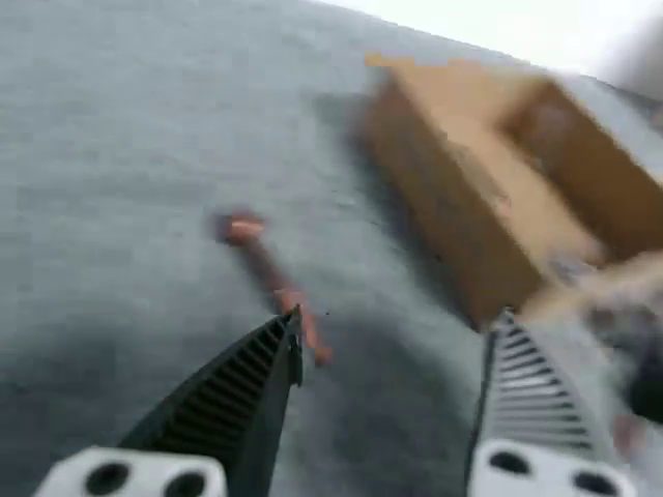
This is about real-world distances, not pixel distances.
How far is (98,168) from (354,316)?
148 millimetres

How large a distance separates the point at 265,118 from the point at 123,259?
0.472 ft

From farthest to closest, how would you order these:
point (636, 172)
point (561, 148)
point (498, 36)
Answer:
point (498, 36) > point (561, 148) > point (636, 172)

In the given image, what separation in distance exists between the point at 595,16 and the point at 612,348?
395 mm

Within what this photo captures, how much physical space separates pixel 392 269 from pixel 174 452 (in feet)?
0.622

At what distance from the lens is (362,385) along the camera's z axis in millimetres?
207

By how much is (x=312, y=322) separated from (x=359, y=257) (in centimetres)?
5.3

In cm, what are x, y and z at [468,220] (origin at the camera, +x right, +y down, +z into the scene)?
(7.1, -1.5, 24.2)

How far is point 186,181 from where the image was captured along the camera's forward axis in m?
0.249

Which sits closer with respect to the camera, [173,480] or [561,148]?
[173,480]

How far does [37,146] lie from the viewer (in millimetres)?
232

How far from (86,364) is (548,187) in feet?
1.096

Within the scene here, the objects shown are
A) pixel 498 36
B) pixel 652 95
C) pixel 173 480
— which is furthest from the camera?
pixel 652 95

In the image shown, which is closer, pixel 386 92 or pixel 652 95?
pixel 386 92

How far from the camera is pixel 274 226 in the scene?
249 mm

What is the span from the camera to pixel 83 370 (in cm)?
17.3

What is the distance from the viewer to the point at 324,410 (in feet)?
0.637

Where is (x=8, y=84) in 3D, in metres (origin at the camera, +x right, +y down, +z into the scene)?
(-0.176, -0.089, 0.253)

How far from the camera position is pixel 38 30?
0.956ft

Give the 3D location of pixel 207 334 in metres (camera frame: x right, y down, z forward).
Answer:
(-0.052, 0.036, 0.198)

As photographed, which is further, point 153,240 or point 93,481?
point 153,240

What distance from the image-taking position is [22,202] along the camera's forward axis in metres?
0.210

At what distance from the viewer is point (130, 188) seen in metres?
0.234
